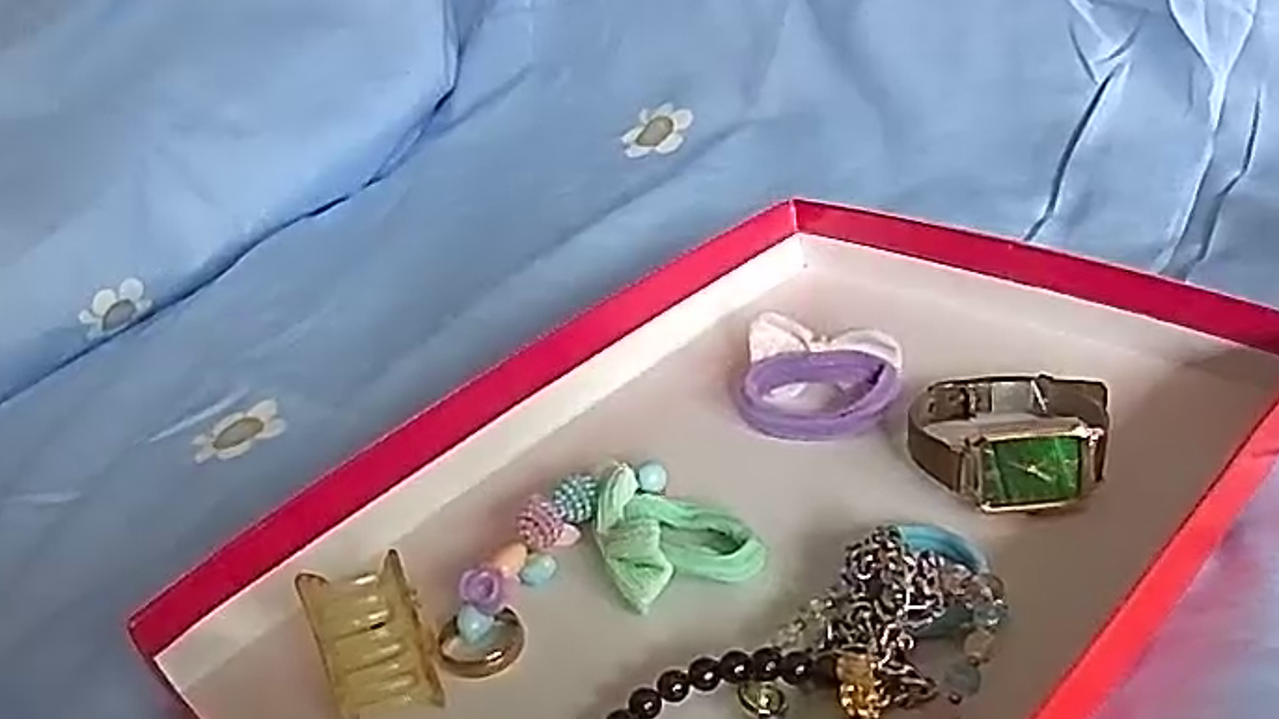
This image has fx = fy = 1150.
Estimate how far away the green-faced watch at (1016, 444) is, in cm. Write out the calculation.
Real span ~ 5.5 cm
Opposite edges: (907, 444), (1108, 444)
Span in pixels = 1108 - 907 = 201 px
Distance from the camera = focal length * real span / span in pixels = 1150 * 5.5 / 201 = 31.5 cm
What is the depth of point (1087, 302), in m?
0.37
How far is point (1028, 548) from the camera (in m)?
0.29
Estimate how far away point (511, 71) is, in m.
0.75
